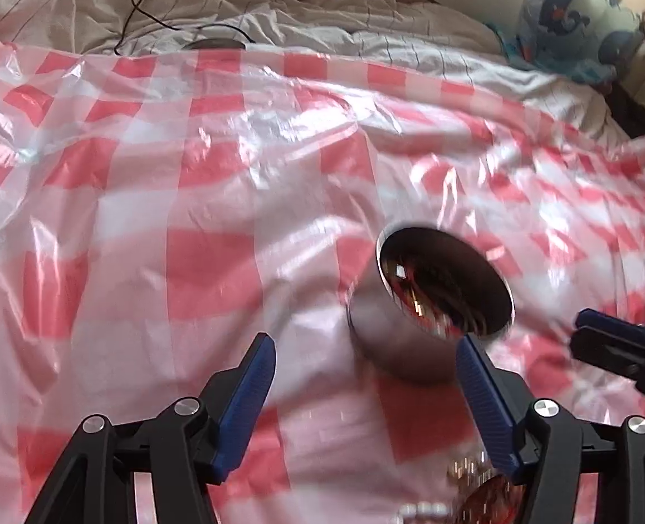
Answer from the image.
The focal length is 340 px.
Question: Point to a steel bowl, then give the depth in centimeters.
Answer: (443, 290), 23.7 centimeters

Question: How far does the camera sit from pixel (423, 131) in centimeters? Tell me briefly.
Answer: 35.3 centimeters or so.

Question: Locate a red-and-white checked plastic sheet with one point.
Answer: (170, 201)

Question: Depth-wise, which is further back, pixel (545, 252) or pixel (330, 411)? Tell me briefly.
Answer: Pixel (545, 252) is the farther one.

